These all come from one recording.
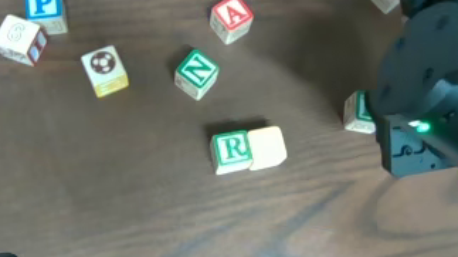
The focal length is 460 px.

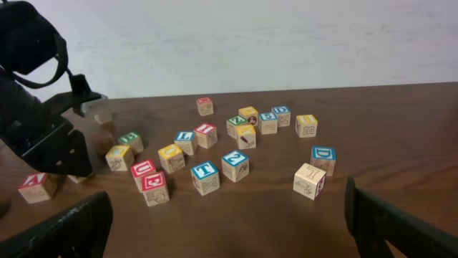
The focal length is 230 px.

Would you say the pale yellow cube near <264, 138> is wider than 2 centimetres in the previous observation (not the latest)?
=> yes
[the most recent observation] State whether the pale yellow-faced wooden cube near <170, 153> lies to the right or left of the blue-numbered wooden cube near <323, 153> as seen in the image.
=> left
